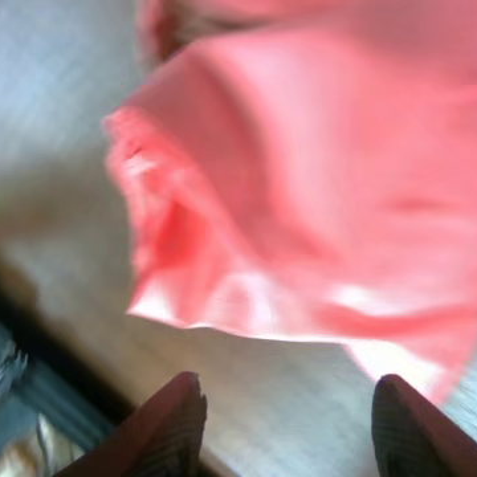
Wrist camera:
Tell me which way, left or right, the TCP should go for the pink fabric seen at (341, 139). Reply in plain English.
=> Right for the pink fabric.
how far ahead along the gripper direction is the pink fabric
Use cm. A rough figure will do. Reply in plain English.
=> It's 14 centimeters.
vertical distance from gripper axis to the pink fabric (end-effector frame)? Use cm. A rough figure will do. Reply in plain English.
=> Should be 3 centimeters up.
